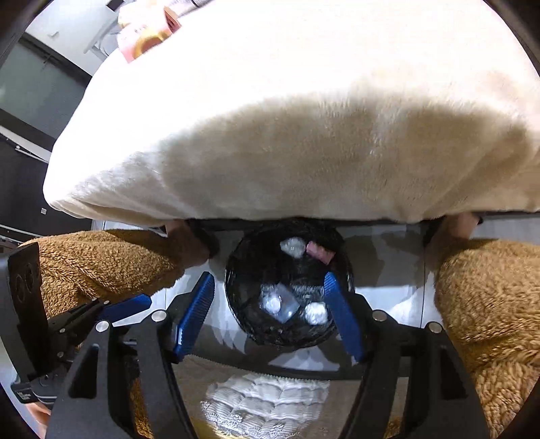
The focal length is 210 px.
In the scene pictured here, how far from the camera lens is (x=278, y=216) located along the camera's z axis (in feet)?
0.689

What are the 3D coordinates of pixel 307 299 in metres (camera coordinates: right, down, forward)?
(0.093, 0.174, 0.453)

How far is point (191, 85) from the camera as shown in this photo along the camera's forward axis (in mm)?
81

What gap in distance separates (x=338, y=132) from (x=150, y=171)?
0.383ft

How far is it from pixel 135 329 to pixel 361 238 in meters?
0.476

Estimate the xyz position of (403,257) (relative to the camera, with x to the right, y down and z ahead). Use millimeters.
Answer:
(319, 77, 405)

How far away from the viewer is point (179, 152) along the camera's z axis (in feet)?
0.338

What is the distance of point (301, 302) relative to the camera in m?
0.455

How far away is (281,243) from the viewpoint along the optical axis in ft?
1.608

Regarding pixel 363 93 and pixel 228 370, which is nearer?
pixel 363 93

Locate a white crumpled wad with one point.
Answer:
[316, 312]

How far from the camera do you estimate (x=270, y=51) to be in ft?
0.217

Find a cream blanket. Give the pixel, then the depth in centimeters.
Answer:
(303, 152), 9.4 centimeters

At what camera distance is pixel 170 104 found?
0.285ft

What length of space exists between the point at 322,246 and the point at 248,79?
16.23 inches

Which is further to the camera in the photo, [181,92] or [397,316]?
[397,316]

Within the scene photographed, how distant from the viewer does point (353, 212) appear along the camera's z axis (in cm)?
17.0

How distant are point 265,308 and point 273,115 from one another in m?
0.425

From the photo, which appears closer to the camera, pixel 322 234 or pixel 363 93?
pixel 363 93
